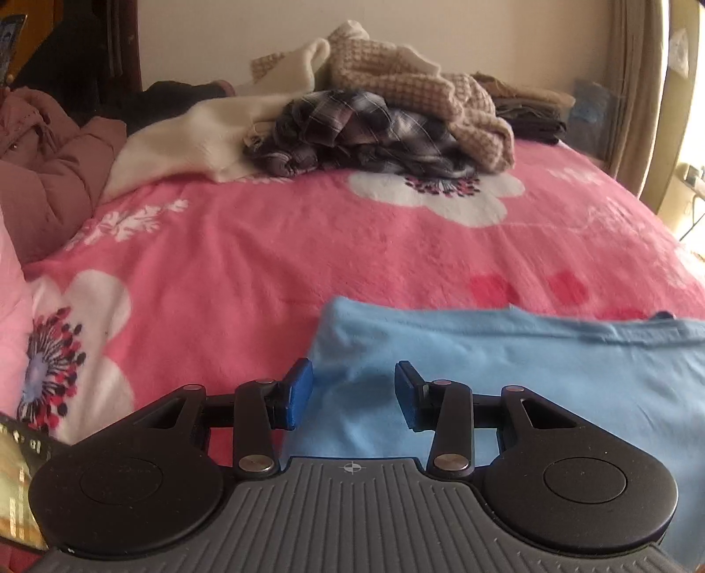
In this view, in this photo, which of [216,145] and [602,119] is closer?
[216,145]

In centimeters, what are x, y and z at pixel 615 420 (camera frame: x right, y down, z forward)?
(16.6, 8.1, 14.7)

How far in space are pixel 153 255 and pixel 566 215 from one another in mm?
459

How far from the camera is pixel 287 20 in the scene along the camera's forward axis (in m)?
1.118

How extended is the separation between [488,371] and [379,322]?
0.071 metres

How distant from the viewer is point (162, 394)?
6.31 inches

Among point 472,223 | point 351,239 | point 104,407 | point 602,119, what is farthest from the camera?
point 602,119

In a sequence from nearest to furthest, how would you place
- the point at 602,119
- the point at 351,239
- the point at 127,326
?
the point at 127,326, the point at 351,239, the point at 602,119

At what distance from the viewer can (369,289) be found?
0.759 ft

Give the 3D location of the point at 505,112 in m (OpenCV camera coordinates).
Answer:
(0.338, -0.397, 0.597)

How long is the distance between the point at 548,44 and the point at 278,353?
184.2 centimetres

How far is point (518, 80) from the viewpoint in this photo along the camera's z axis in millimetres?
1243

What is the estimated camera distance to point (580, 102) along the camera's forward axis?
3.720 ft

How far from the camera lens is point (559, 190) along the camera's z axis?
0.402 meters

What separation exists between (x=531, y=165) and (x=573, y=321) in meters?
0.381

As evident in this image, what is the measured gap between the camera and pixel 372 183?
36.6cm

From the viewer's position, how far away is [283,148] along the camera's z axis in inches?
13.97

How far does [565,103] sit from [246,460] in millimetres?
870

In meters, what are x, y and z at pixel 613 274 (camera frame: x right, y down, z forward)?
(0.275, -0.018, 0.268)

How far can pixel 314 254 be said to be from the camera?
0.258 meters

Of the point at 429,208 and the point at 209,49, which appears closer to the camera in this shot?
the point at 429,208

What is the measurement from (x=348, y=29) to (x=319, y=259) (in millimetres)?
345

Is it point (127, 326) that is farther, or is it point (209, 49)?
point (209, 49)
